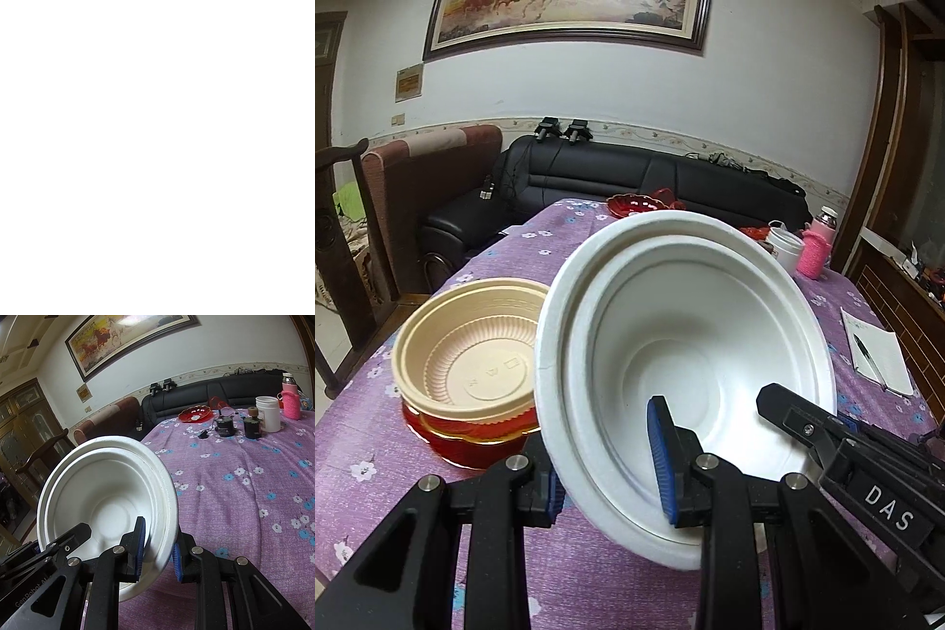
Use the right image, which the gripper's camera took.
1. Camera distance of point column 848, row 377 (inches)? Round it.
15in
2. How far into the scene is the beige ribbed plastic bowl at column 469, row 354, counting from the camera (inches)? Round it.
9in
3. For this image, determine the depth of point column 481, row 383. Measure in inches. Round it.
8in
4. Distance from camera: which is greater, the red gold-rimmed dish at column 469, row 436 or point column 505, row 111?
point column 505, row 111
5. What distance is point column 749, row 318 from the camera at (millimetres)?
154mm
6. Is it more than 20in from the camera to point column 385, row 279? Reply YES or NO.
YES
